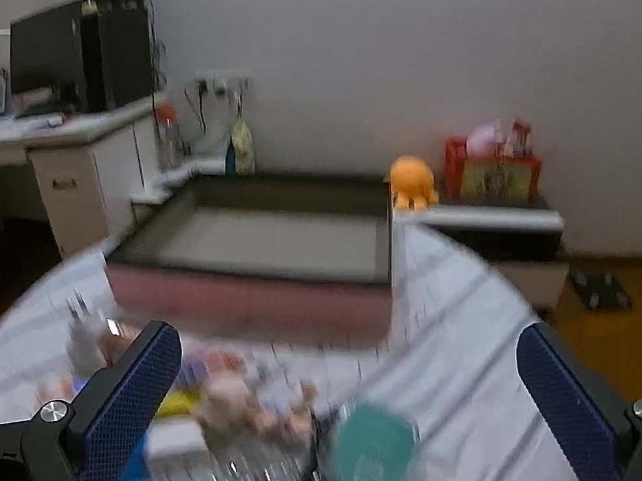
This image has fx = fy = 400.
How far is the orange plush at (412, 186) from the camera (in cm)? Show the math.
Real size ≈ 17.3 cm
Opposite edges: (404, 156), (419, 209)
Size in pixels = √((419 − 404)² + (209 − 156)²) = 55 px
Depth = focal length × real size ÷ size in pixels = 400 × 17.3 ÷ 55 = 125.8 cm
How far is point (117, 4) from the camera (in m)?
1.07
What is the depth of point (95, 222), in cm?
111.8
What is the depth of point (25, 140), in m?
0.99
